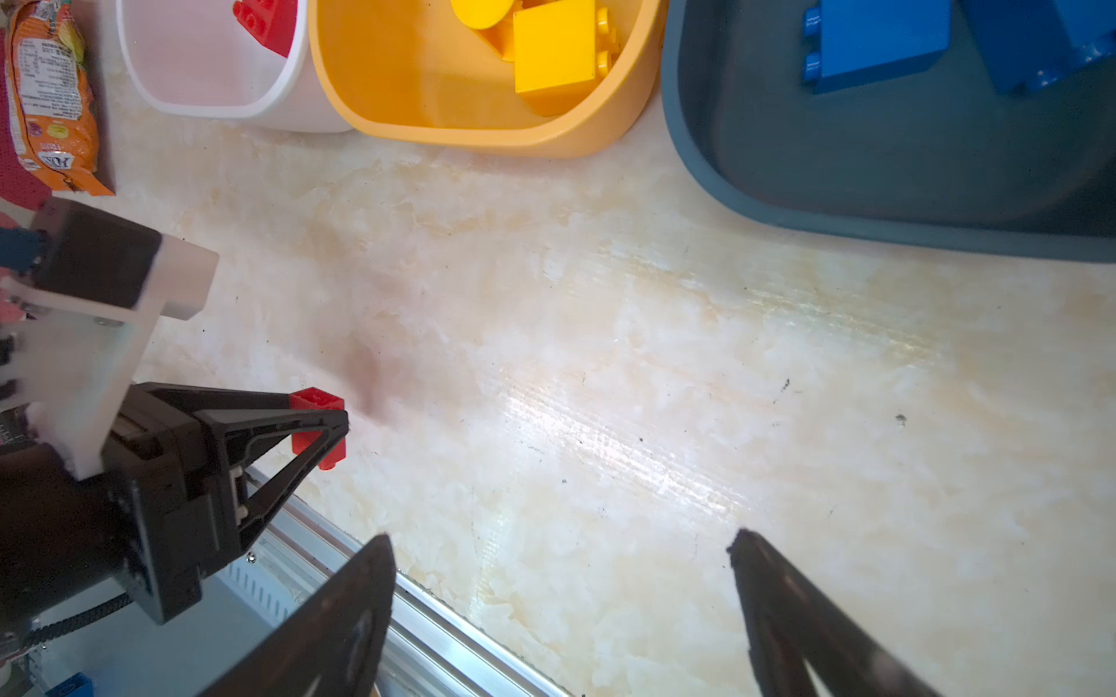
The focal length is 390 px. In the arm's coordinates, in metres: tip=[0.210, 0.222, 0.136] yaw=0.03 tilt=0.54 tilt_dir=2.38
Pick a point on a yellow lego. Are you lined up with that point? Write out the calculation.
Yellow lego: pixel (567, 42)
Spot straight below the gripper: (647, 412)
Error right in the picture ≈ -0.031 m
Error up in the picture ≈ 0.161 m
Picture right, in the arm's axes = (cos(yaw), sin(yaw)) = (cos(0.03), sin(0.03)) = (1.000, 0.030)
Picture up, in the arm's axes = (-sin(yaw), cos(yaw)) = (-0.030, 1.000)
Move = error right × picture right + error up × picture up = -0.031 × (1.000, 0.030) + 0.161 × (-0.030, 1.000) = (-0.036, 0.160) m
Goal = tip + move = (0.210, 0.222) + (-0.036, 0.160) = (0.174, 0.382) m
Length of the move = √((-0.036)² + 0.160²) = 0.164 m
Lined up (within 0.02 m)? 0.164 ≥ 0.02, so no
